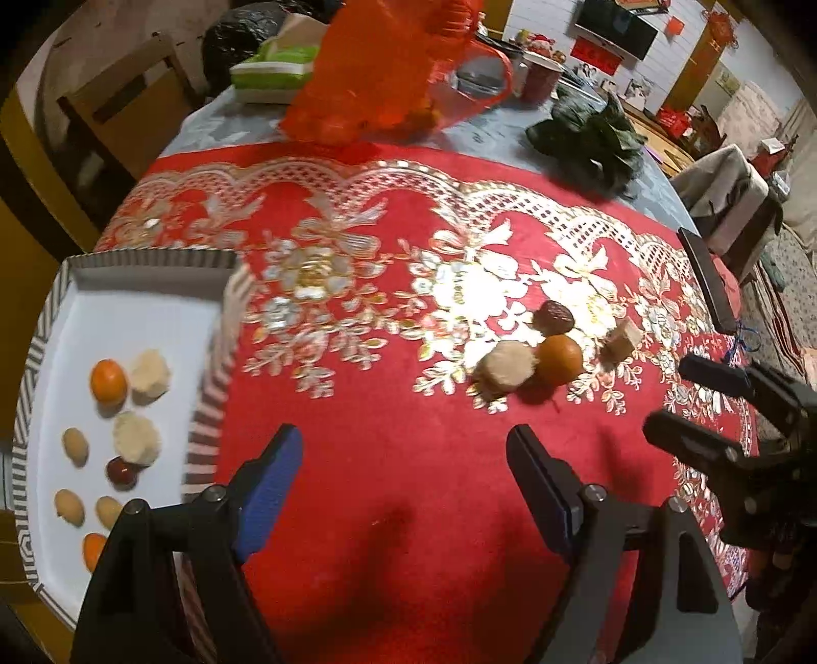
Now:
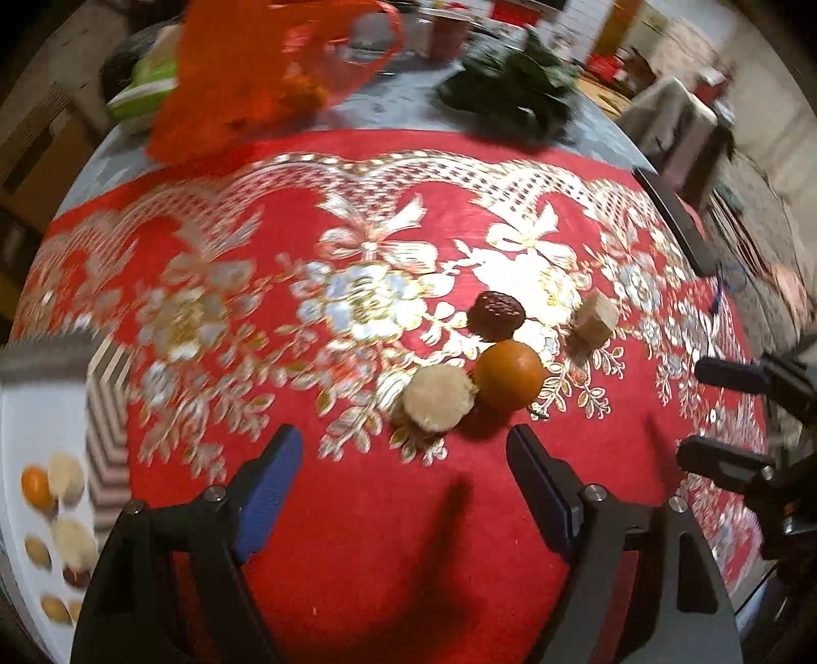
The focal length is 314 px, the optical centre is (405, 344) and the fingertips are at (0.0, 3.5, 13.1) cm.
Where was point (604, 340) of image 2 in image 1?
[628, 358]
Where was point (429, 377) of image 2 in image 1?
[506, 347]
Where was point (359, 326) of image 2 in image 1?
[457, 305]
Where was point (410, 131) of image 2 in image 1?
[504, 166]
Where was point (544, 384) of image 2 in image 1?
[579, 377]
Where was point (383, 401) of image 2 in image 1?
[468, 361]
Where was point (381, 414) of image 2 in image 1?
[465, 369]
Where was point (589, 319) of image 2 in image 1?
[619, 337]
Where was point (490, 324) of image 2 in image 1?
[549, 325]
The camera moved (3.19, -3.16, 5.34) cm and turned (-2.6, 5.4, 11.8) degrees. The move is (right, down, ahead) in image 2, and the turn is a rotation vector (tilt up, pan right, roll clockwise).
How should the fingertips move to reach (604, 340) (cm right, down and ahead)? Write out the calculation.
Match in image 1: (628, 358)
Lens distortion: too large to triangulate
Depth by eye: about 15.5 cm
Right of the camera: about 11.5 cm
Down from the camera: about -0.2 cm
Offset = (right, down, depth) - fingertips = (11.5, -0.2, 15.5) - (0.0, 3.5, 13.1) = (11.5, -3.7, 2.4) cm
Would the fingertips close on that exact spot? no
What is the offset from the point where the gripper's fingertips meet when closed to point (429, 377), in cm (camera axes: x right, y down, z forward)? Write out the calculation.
Match in image 1: (506, 347)
Lens distortion: small
Without the rotation = (506, 347) rotated by (2.6, -5.4, -11.8) degrees = (472, 316)
Shift in y = 316 - 377 = -61 px
Pixels from centre = 316 - 344 = -28 px
Depth = (focal length * move down - pixels from centre * move ahead) / shift = (314 * (-3.16) - (-28) * 5.34) / (-61) = (-992.24 - (-149.52)) / (-61) = -842.72 / (-61) = 13.8 cm
Right of the camera = (x - centre x) * depth / focal length = (429 - 405) * 13.8 / 314 = 1.1 cm
Down from the camera = (y - centre y) * depth / focal length = (377 - 344) * 13.8 / 314 = 1.5 cm
Offset = (right, down, depth) - fingertips = (1.1, 1.5, 13.8) - (0.0, 3.5, 13.1) = (1.1, -2.0, 0.7) cm
Would the fingertips close on that exact spot? maybe
